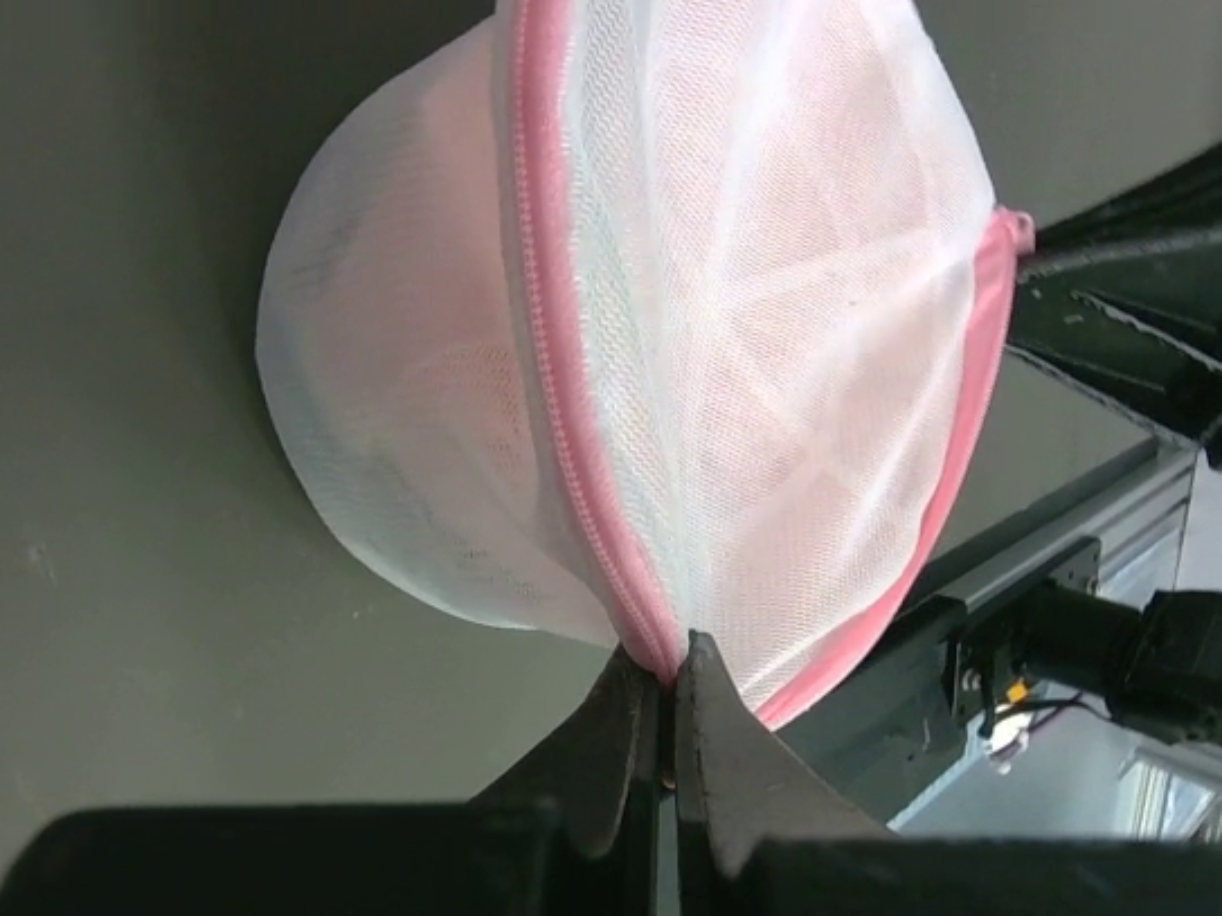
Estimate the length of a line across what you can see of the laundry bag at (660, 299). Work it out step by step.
Actual size ≈ 17.2 cm
Edge pixels: (308, 175), (982, 414)
Size in pixels = √((982 - 308)² + (414 - 175)²) = 715 px
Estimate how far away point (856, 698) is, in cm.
46.5
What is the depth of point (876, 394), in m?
0.188
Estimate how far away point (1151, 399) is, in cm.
23.4
